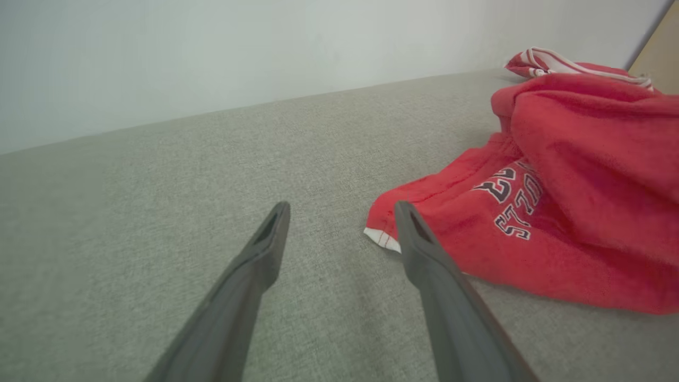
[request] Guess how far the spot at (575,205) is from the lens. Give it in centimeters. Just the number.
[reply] 14
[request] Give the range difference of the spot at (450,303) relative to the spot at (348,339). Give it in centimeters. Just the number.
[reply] -6
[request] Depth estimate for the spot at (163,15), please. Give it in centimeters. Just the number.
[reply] 34
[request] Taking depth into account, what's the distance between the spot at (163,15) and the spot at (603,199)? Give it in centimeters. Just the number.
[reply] 51
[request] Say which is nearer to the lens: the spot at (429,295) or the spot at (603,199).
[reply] spot at (429,295)
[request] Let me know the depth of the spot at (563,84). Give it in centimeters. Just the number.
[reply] 17
